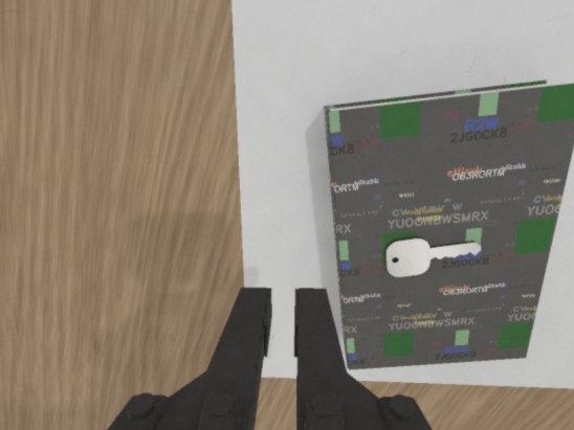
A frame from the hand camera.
What's the depth of the book at column 444, row 198 in this frame (cm)?
=> 15.7 centimetres
Work out how far the spot at column 314, row 6 is from the camera's viewpoint. (in cm)
=> 14.7 centimetres
Looking at this photo, what's the depth of the spot at column 438, row 161 (cm)?
=> 14.9 centimetres
what is distance of the key at column 420, row 254 to the camera
(in cm)
=> 16.8 centimetres
Based on this photo, what's the distance between the book at column 444, row 198 and the key at column 420, row 254 (cm)?
=> 3.4 centimetres
What's the range from the camera to the spot at column 122, row 175 (cm)?
=> 19.2 centimetres
Range to the spot at column 376, row 329 (cm)?
=> 19.6 centimetres
